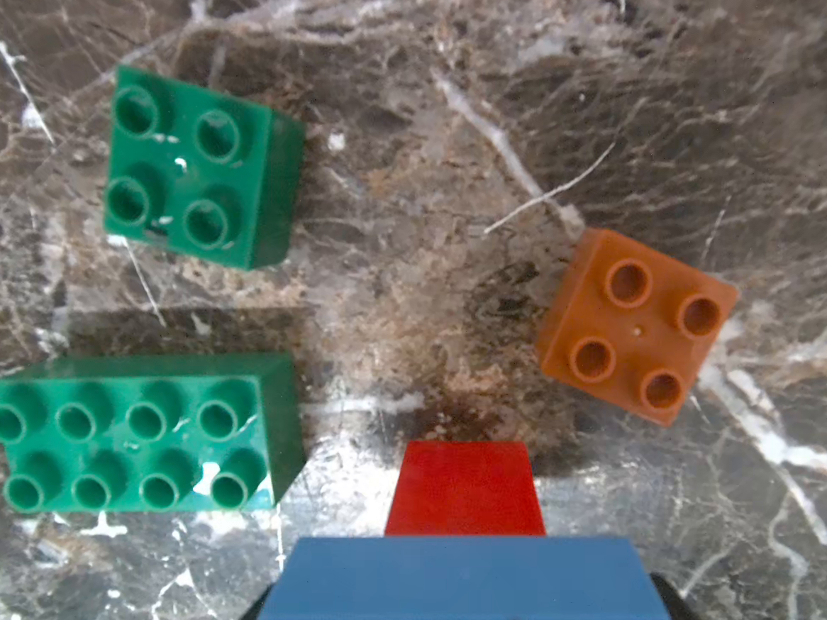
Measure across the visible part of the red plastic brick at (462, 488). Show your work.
Physical size ≈ 3.3 cm
Opposite edges: (395, 488), (535, 488)
Size in the image = 535 - 395 = 140 px
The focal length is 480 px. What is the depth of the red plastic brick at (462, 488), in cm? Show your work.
Depth = focal length · physical size / size in the image = 480 · 3.3 / 140 = 11.3 cm
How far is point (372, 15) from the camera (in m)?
0.108
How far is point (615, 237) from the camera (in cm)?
9.8
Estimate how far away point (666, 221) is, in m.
0.116
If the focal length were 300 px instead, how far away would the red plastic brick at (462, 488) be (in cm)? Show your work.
Depth = focal length · physical size / size in the image = 300 · 3.3 / 140 = 7.1 cm
